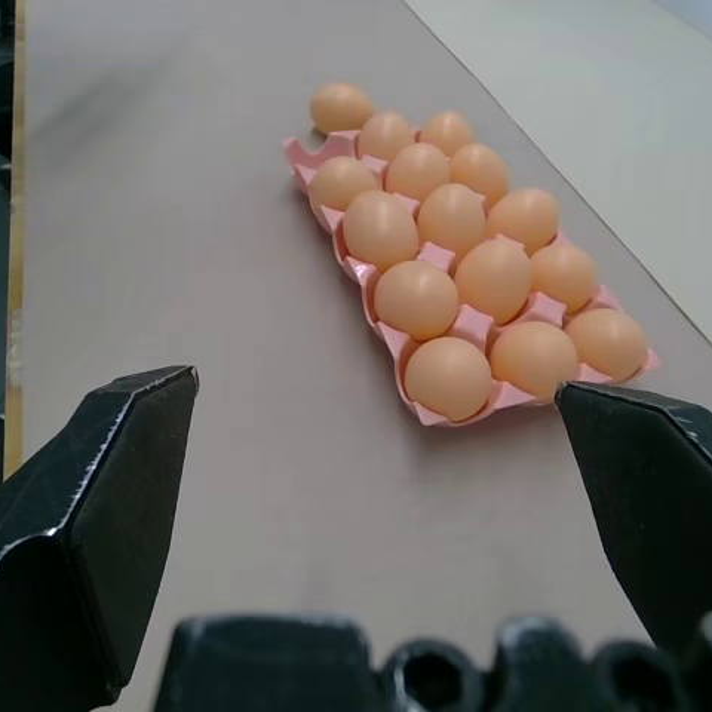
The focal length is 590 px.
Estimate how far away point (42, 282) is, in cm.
31.3
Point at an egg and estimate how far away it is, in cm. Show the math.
Pixel: (448, 378)
Opposite edges: (412, 357), (489, 396)
Size in the image = sqrt((489 - 412)^2 + (396 - 357)^2) = 86 px
Real size: about 3.8 cm
Distance from the camera = focal length * real size / size in the image = 590 * 3.8 / 86 = 26.1 cm
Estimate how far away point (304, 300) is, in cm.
32.9
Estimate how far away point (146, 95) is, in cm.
45.5
